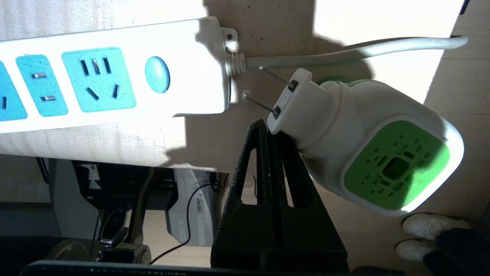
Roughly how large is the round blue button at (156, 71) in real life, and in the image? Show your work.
Actual size ~ 2.0 cm
Endpoints: (153, 56), (161, 92)
Apparent size = sqrt((161 - 153)**2 + (92 - 56)**2) = 37 px
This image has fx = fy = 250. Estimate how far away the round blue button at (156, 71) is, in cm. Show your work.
Depth = focal length * actual size / apparent size = 250 * 2.0 / 37 = 13.5 cm
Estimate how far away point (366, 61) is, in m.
0.163
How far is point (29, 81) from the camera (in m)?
0.145
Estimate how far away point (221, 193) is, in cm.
89.4
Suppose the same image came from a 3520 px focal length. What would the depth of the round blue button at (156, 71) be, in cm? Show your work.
Depth = focal length * actual size / apparent size = 3520 * 2.0 / 37 = 190.3 cm
